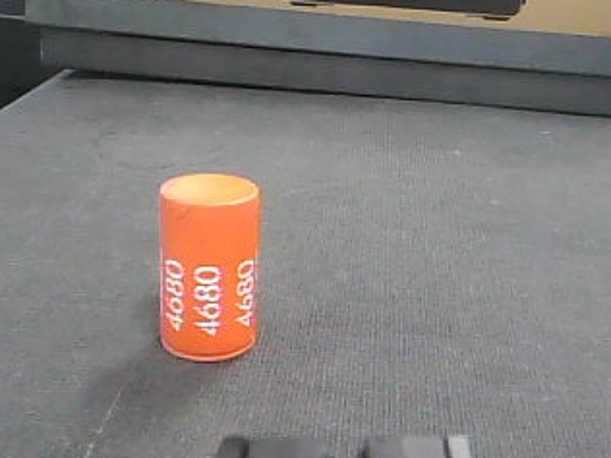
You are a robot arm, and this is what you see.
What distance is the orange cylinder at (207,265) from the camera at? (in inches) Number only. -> 17.1
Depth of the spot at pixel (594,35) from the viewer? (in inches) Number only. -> 35.9
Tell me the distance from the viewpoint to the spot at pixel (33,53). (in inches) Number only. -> 55.4
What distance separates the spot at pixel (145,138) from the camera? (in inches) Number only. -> 31.1
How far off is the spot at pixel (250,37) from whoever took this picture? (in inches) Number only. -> 37.1
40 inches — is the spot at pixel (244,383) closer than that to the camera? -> Yes
